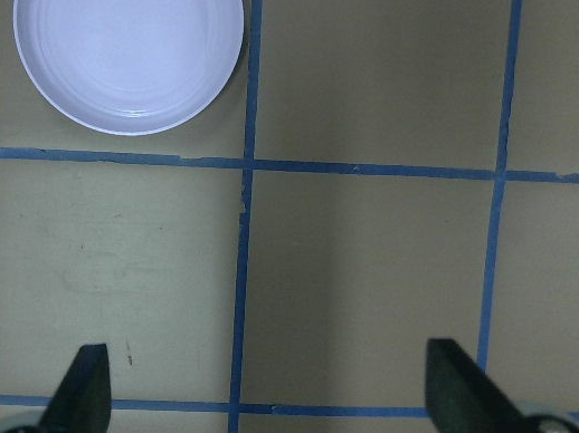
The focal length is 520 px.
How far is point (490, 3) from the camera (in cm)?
48.6
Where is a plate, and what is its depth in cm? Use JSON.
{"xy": [127, 9], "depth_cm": 47.1}
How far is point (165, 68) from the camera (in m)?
0.475
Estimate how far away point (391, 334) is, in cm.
51.0
